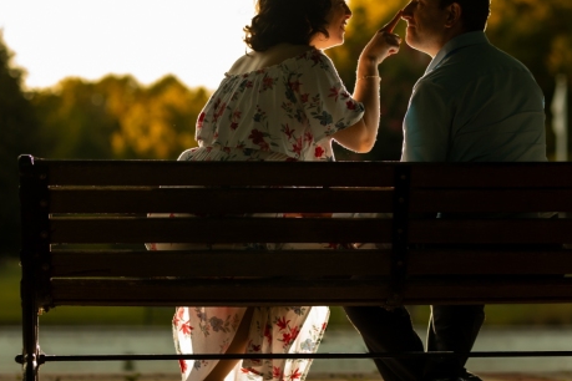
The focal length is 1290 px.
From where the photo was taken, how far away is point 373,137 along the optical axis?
5.10 m

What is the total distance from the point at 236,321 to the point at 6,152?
72.2ft

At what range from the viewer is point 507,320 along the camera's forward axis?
74.8 ft

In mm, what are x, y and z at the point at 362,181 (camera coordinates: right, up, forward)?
(268, 33, 4547)

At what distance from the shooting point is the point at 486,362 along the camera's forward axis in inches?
463

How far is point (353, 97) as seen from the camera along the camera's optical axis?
16.9 ft

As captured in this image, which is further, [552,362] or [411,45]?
[552,362]

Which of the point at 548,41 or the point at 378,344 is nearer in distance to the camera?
the point at 378,344

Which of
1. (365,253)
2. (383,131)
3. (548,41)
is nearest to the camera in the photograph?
(365,253)

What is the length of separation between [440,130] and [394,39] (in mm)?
471

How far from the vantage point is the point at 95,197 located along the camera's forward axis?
15.0 feet

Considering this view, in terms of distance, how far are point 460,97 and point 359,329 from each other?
0.97 metres

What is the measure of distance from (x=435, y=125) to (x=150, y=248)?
3.96 feet

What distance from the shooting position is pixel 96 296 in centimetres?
468

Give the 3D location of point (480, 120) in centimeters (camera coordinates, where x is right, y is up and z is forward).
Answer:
(75, 27, 494)

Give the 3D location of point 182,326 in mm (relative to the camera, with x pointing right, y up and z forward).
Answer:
(-416, -551, 5237)

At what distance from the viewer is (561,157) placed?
29788 millimetres

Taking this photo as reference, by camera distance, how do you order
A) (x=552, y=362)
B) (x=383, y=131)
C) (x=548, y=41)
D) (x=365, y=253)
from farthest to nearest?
(x=548, y=41) → (x=383, y=131) → (x=552, y=362) → (x=365, y=253)

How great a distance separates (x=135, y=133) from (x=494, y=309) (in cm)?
3929

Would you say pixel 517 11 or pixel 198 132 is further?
pixel 517 11

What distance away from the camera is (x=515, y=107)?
4984 millimetres

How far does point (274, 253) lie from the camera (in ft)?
15.1

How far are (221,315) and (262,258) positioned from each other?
546mm
